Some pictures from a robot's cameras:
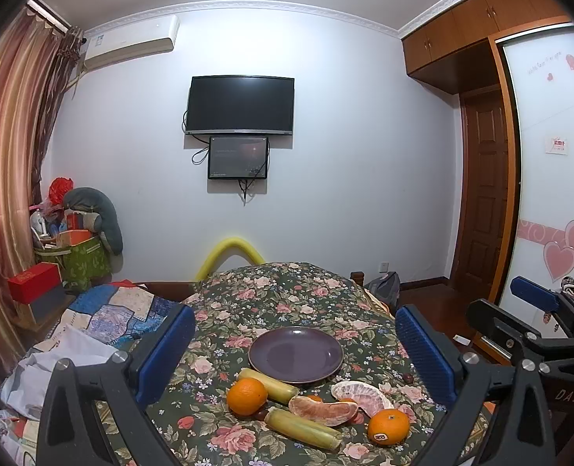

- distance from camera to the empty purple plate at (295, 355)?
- approximately 0.46 m
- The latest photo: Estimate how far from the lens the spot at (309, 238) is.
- approximately 1.79 m
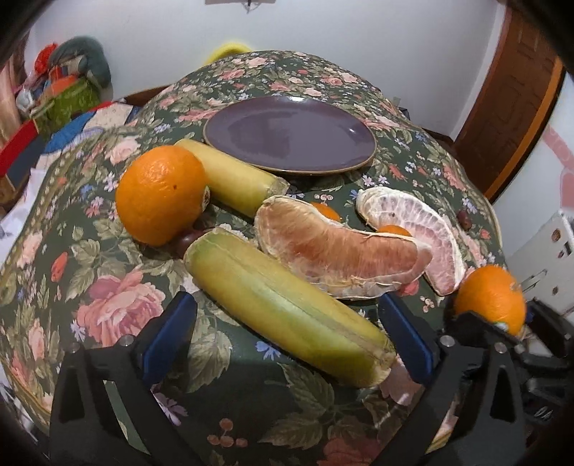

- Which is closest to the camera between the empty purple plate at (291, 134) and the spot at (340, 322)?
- the spot at (340, 322)
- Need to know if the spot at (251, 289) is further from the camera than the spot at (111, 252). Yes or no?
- no
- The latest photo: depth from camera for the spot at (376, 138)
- approximately 0.26 m
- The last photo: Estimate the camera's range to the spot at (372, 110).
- approximately 0.36 m
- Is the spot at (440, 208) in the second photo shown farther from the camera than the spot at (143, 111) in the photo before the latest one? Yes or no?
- no
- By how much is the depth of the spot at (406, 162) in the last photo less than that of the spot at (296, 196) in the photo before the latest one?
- 1.46 m
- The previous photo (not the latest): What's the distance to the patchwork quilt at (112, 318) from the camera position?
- approximately 0.74 m
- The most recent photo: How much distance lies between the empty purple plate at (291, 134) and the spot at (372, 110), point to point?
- approximately 0.24 m
